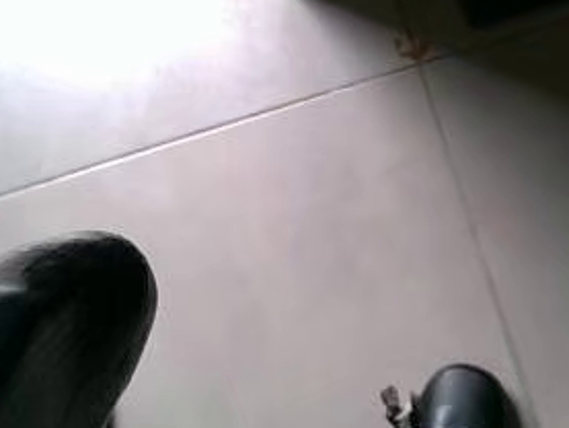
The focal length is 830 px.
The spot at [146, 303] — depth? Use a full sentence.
Seen from the camera, the spot at [146, 303] lies at a depth of 10.7 centimeters.

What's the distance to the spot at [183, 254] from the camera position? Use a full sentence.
In camera coordinates, the spot at [183, 254] has a depth of 67.7 centimeters.

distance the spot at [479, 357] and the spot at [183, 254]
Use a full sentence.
distance from the spot at [479, 357] to the spot at [183, 254] is roughly 24.7 centimeters

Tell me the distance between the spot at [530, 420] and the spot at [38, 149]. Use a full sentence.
distance from the spot at [530, 420] to the spot at [38, 149] is roughly 45.6 centimeters

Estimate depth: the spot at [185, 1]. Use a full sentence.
From the viewpoint of this photo, the spot at [185, 1] is 70.4 centimeters away.

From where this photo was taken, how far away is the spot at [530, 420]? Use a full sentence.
The distance from the camera to the spot at [530, 420] comes out to 60.4 centimeters.

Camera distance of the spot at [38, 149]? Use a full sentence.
The z-distance from the camera to the spot at [38, 149] is 71.7 centimeters.

